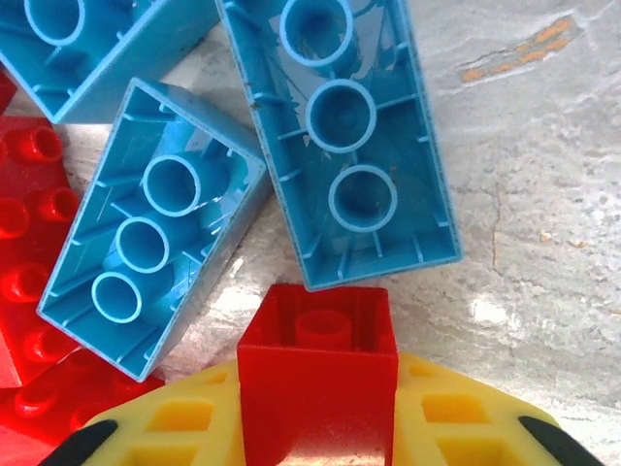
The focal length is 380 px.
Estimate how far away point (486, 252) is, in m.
0.093
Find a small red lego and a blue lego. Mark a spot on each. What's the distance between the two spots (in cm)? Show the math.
Small red lego: pixel (317, 361), depth ≈ 6.9 cm
Blue lego: pixel (331, 67), depth ≈ 7.1 cm
Difference in the image plane ≈ 5.5 cm
Depth difference = 7.1 - 6.9 = 0.2 cm
Distance = sqrt(difference in the image plane^2 + depth difference^2) = sqrt(5.5^2 + 0.2^2) = 5.5 cm
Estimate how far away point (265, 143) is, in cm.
7.1
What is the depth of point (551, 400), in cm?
10.1
